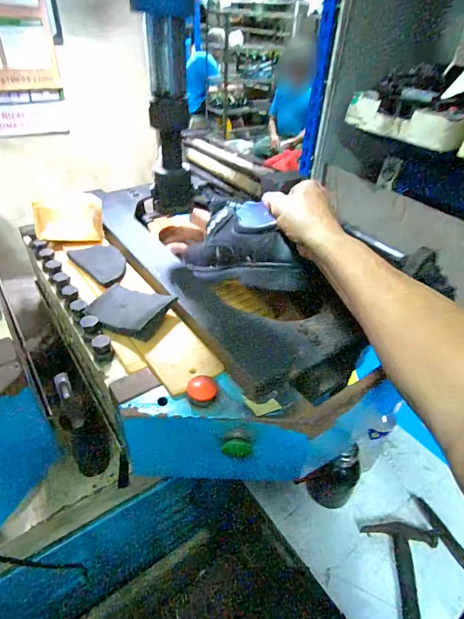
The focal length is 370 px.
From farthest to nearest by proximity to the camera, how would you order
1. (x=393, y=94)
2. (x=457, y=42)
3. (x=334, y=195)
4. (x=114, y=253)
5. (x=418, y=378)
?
(x=334, y=195) → (x=393, y=94) → (x=457, y=42) → (x=114, y=253) → (x=418, y=378)

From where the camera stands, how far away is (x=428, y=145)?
1.627 metres

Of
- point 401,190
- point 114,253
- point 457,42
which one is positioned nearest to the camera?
point 114,253

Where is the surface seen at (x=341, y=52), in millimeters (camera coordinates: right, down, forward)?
(540, -1263, 1843)

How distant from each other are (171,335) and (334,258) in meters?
0.221

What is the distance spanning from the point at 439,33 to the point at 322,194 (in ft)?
5.410

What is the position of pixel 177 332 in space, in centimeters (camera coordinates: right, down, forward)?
(-7.1, 3.0, 48.3)

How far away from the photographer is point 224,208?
59.4 centimetres

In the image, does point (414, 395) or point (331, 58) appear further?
point (331, 58)

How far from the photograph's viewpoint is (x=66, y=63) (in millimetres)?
692

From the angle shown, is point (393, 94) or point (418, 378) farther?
point (393, 94)

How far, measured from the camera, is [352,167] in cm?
206.1

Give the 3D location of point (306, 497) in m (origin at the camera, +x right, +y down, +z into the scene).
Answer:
(0.149, 0.377, 0.746)

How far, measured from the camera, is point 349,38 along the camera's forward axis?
5.922ft

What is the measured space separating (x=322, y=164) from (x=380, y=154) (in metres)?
0.365

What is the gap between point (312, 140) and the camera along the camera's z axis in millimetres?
2077

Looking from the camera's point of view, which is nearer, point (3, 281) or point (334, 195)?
point (3, 281)

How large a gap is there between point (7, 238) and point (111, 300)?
0.423 metres

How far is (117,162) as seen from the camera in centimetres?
82.3

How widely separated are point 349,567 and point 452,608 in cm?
16.6

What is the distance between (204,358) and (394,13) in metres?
1.949

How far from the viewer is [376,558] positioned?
2.222 ft

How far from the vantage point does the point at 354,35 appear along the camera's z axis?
70.27 inches
